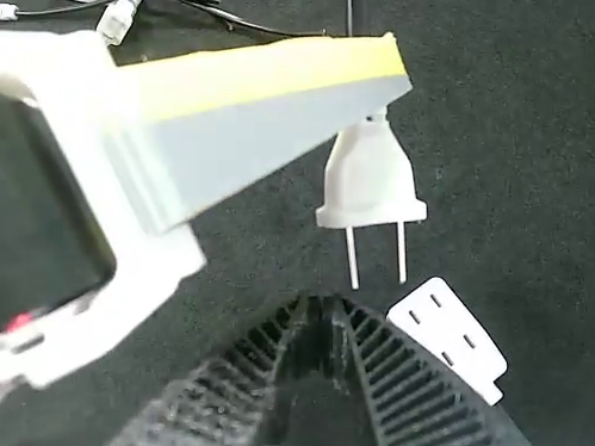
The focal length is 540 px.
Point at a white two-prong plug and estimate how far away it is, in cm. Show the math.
Location: (370, 178)
Opposite edges: (321, 226), (414, 185)
Size in pixels = sqrt((414 - 321)^2 + (226 - 185)^2) = 102 px
Actual size: about 2.3 cm
Depth = focal length * actual size / size in pixels = 540 * 2.3 / 102 = 12.2 cm
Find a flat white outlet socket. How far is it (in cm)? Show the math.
Location: (452, 341)
Opposite edges: (409, 293), (502, 375)
Size in pixels = sqrt((502 - 409)^2 + (375 - 293)^2) = 124 px
Actual size: about 5.0 cm
Depth = focal length * actual size / size in pixels = 540 * 5.0 / 124 = 21.8 cm
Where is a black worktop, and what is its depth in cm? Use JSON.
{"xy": [584, 129], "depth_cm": 29.5}
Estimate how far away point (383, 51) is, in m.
0.112
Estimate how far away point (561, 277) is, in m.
0.255
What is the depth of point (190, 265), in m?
0.086
